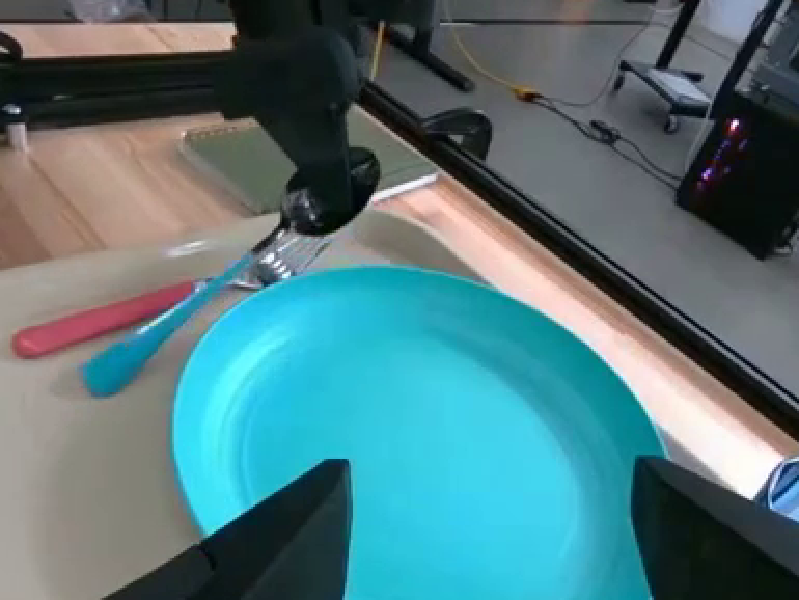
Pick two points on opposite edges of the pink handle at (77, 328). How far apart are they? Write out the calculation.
Physical size ≈ 9.2 cm
Edge pixels: (13, 348), (189, 294)
Size in the image = √((189 - 13)² + (348 - 294)²) = 184 px
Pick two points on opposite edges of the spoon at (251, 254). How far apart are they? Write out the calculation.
Physical size ≈ 21.4 cm
Edge pixels: (88, 387), (373, 156)
Size in the image = √((373 - 88)² + (387 - 156)²) = 367 px
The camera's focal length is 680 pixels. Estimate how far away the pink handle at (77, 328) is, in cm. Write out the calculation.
Depth = focal length × physical size / size in the image = 680 × 9.2 / 184 = 34.0 cm
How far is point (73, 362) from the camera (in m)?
0.344
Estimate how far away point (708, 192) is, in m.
2.832
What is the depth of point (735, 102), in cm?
268.2
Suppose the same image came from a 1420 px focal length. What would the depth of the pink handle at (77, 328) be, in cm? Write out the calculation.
Depth = focal length × physical size / size in the image = 1420 × 9.2 / 184 = 71.0 cm
